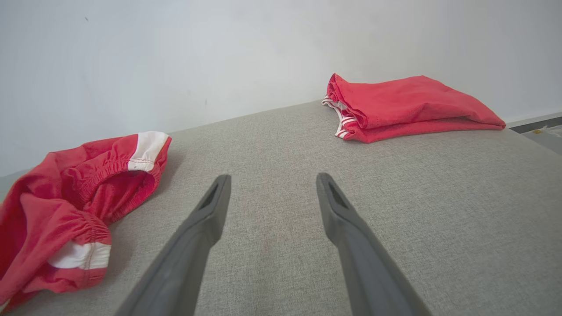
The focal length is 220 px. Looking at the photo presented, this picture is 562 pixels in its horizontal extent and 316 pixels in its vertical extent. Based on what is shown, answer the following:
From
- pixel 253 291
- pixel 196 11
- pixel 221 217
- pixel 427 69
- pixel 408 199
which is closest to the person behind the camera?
pixel 221 217

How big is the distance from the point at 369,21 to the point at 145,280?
657mm

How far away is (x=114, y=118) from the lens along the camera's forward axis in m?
0.572

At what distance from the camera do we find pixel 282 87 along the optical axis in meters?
0.580

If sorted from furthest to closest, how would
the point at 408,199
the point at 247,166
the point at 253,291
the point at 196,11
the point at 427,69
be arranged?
the point at 427,69, the point at 196,11, the point at 247,166, the point at 408,199, the point at 253,291

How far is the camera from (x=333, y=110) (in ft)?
1.230

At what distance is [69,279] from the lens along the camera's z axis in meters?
0.154

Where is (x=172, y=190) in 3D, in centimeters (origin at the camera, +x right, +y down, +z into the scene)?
(-13.2, 1.9, 25.7)

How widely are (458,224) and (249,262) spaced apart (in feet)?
0.575

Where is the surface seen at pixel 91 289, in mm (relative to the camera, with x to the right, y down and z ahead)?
(-160, 96, 173)

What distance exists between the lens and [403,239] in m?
0.172

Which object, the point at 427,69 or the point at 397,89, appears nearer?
the point at 397,89

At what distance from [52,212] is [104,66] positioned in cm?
51.4

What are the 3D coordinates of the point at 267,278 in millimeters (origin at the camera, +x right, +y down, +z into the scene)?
(-11, 79, 163)

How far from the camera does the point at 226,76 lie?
1.804 ft

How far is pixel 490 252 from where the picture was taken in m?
0.153

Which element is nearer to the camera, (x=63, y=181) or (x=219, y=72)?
(x=63, y=181)

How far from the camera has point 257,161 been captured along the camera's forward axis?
27.9 centimetres

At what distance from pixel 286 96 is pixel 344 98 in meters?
0.288

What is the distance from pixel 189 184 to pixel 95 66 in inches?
19.67

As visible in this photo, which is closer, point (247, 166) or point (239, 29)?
point (247, 166)

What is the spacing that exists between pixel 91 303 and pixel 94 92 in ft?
1.920

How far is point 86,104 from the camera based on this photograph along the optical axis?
54.6cm
